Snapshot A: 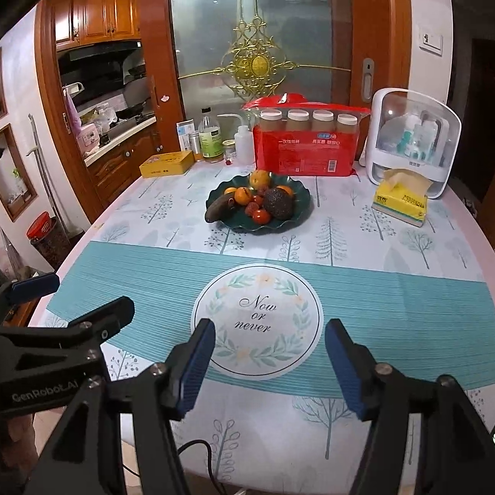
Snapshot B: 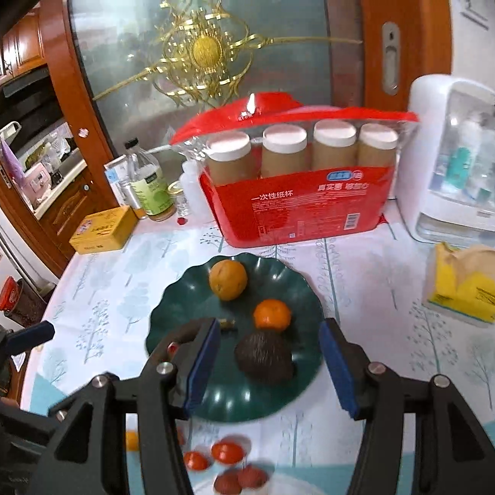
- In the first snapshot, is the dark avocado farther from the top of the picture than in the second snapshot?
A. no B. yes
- A
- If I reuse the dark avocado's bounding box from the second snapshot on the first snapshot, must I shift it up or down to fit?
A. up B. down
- A
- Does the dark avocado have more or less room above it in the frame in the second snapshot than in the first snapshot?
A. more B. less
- A
